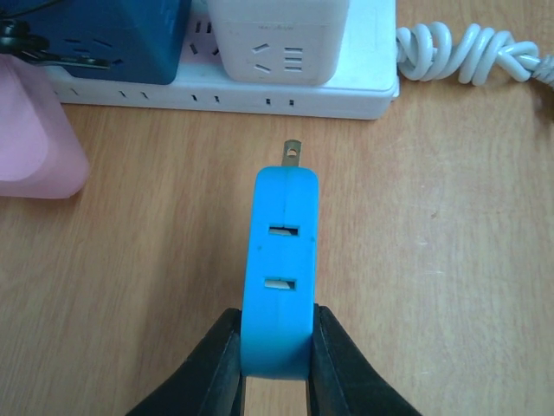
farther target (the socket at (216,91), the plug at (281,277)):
socket
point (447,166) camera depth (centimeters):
19
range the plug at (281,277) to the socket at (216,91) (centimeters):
13
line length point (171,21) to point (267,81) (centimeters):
5
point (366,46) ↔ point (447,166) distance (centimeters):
8
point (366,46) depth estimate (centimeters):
18
